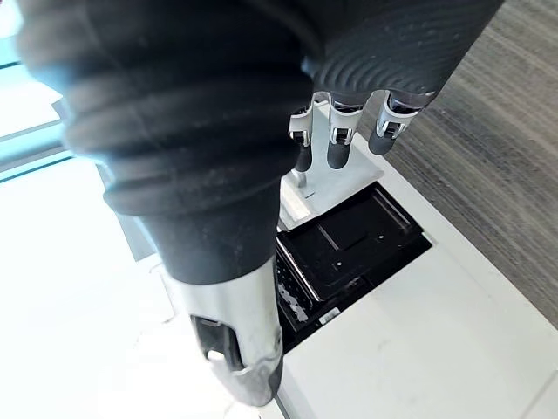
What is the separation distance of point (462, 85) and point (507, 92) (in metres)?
0.102

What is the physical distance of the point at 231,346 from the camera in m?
0.072

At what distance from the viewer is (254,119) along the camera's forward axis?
2.14 inches

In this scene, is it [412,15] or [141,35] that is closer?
[141,35]

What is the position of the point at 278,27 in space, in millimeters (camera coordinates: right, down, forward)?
(1, -37, 51)

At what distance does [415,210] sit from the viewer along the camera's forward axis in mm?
945

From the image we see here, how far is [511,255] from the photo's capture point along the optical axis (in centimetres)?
78.1

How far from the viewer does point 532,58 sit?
0.529 metres

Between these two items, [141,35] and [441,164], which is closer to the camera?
[141,35]

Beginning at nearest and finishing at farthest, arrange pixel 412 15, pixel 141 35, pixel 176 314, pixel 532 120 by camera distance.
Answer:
pixel 141 35 < pixel 412 15 < pixel 532 120 < pixel 176 314

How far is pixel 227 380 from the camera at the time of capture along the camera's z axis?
7.7cm

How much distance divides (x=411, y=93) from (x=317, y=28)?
0.069 metres

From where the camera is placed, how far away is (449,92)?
2.295 feet

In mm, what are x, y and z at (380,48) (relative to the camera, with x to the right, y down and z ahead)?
(31, -49, 75)

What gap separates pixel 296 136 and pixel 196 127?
122 millimetres

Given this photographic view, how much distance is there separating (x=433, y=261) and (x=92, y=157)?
98.6 cm

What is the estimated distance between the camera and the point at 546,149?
0.593 metres

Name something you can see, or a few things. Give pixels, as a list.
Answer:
- dishwasher (350, 235)
